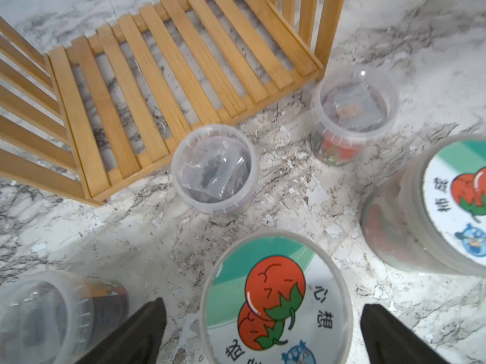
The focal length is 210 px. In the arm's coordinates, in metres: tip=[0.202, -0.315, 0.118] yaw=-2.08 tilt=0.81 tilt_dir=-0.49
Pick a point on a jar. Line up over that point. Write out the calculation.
Jar: pixel (275, 305)
Spot straight below the gripper: (262, 308)
Offset right in the picture ~ 0.007 m
Offset up in the picture ~ 0.002 m
Picture right, in the arm's axes = (cos(yaw), sin(yaw)) = (cos(-2.08), sin(-2.08)) = (-0.487, -0.873)
Picture up, in the arm's axes = (-sin(yaw), cos(yaw)) = (0.873, -0.487)
Move = offset right * picture right + offset up * picture up = 0.007 * (-0.487, -0.873) + 0.002 * (0.873, -0.487) = (-0.002, -0.007) m
Target = tip + move = (0.202, -0.315) + (-0.002, -0.007) = (0.200, -0.322) m
Length of the move = sqrt((-0.002)**2 + (-0.007)**2) = 0.007 m
Lined up to begin with (within 0.02 m)? 0.007 < 0.02, so yes
